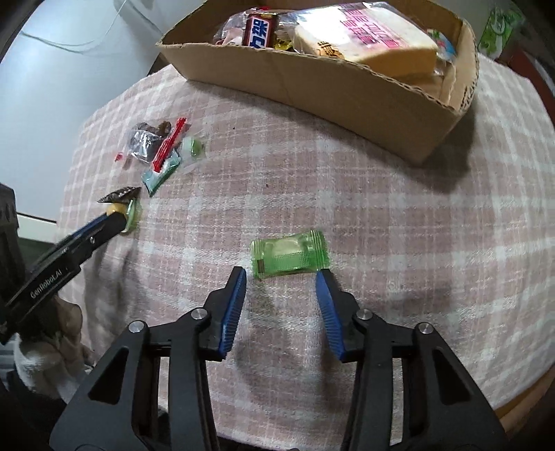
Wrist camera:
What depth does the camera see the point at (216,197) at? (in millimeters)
151 millimeters.

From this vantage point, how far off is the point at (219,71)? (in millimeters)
138 millimeters.

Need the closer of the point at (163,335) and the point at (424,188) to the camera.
The point at (163,335).

